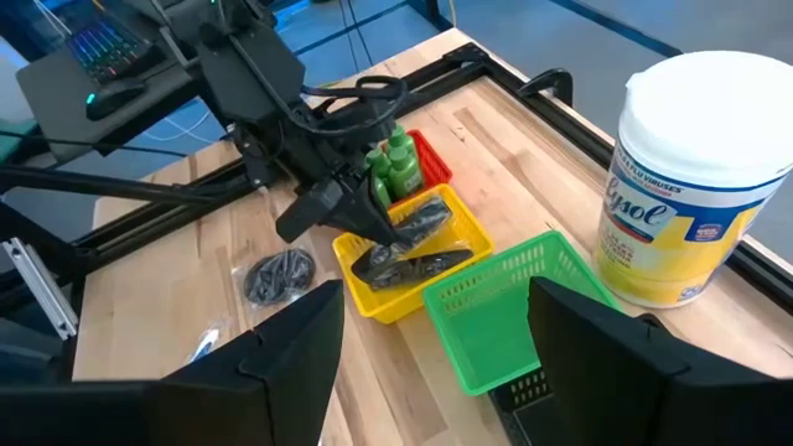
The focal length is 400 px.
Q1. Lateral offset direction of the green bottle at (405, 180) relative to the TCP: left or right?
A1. left

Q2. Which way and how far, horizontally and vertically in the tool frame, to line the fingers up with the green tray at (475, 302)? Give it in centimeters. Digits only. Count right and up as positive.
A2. [6.4, -17.6]

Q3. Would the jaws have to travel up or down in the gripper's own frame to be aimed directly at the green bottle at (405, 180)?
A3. down

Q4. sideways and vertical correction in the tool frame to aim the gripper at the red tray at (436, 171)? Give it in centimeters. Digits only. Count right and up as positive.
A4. [2.9, -6.1]

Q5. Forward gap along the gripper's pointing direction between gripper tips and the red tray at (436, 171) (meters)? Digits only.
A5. 0.409

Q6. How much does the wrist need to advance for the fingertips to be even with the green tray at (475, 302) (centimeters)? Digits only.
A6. 28.1

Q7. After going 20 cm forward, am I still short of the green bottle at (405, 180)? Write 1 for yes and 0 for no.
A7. 1

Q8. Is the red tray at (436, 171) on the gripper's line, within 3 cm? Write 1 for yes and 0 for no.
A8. 0

